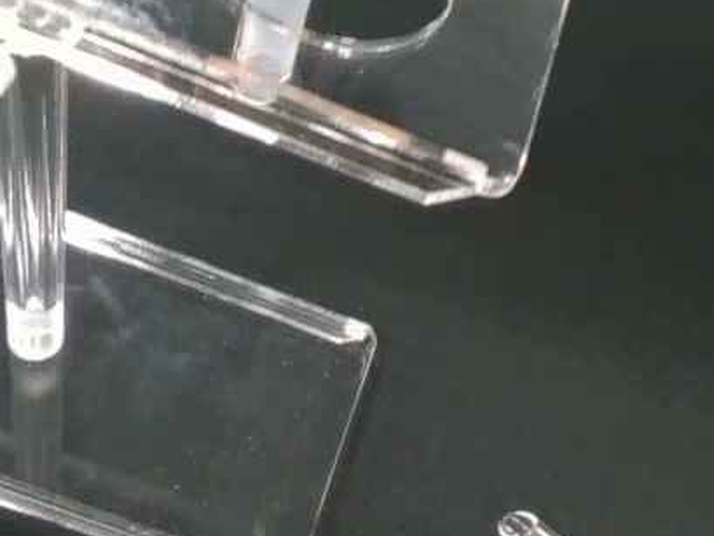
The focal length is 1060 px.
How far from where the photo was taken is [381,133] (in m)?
0.168

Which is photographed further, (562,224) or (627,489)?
(562,224)

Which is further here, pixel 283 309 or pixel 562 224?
pixel 562 224

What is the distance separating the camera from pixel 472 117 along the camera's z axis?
0.568 ft

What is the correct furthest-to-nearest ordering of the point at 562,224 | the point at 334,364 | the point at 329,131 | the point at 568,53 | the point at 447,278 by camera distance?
the point at 568,53, the point at 562,224, the point at 447,278, the point at 334,364, the point at 329,131

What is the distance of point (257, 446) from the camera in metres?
0.334

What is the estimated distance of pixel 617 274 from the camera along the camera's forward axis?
409mm

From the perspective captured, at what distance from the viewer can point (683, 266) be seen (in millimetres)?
420

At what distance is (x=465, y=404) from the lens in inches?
14.22

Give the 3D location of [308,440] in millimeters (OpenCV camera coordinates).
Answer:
(-15, 55, 339)

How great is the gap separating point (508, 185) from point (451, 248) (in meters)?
0.229

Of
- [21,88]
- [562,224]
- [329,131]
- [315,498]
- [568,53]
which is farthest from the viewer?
[568,53]

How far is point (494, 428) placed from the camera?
359mm

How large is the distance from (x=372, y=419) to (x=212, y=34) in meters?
0.201

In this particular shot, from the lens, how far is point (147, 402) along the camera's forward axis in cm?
33.3

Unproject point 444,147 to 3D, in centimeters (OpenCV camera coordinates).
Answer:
(1.4, -1.9, 16.9)

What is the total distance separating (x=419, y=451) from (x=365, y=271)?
70 millimetres

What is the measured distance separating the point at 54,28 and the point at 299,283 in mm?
210

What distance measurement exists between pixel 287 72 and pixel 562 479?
0.225m

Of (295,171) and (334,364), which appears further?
(295,171)

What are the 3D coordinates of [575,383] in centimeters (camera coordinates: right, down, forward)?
(7.8, 4.1, 37.7)

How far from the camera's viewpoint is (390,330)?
37.1cm

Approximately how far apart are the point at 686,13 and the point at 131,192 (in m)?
0.289
